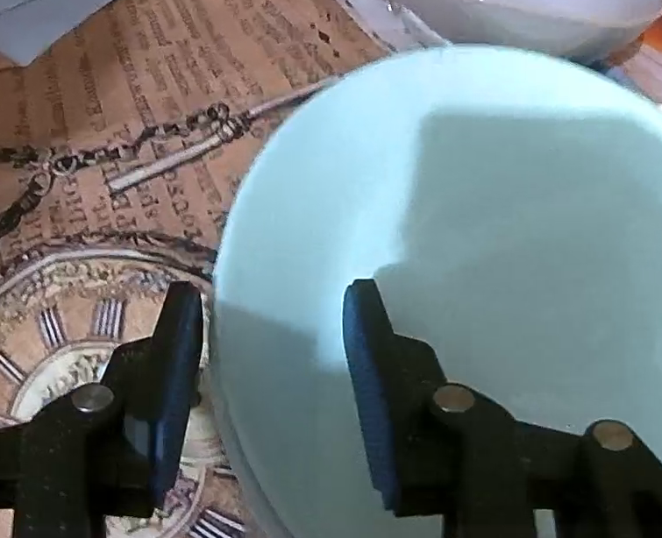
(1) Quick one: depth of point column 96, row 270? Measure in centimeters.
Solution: 16.3 centimeters
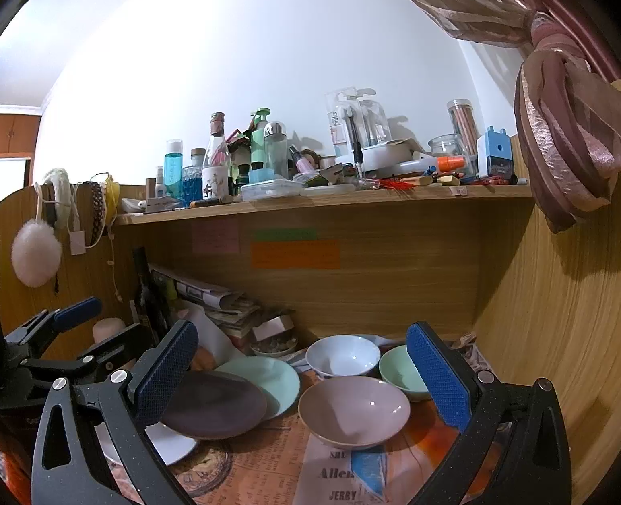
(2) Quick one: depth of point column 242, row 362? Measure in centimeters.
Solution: 47.6 centimeters
